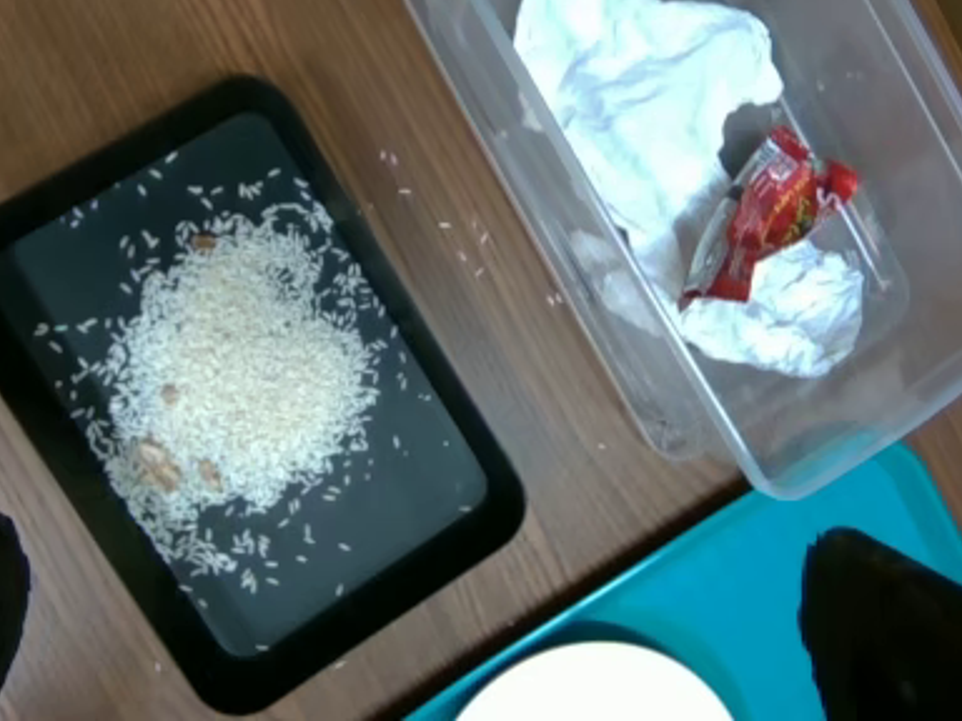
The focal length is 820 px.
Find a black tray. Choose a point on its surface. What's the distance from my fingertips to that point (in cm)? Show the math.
Where the fingertips would meet: at (411, 561), depth ≈ 9.5 cm
Black tray: at (424, 511), depth ≈ 44.1 cm
Forward = object depth - fingertip depth = 44.1 - 9.5 = 34.6 cm
Right of the fingertips ≈ 0.4 cm
Down from the fingertips ≈ 9.6 cm
Straight-line distance = √(forward² + right² + down²) = √(34.6² + 0.4² + 9.6²) = 35.9 cm
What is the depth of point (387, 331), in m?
0.439
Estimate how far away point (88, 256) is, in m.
0.414
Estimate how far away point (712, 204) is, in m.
0.446
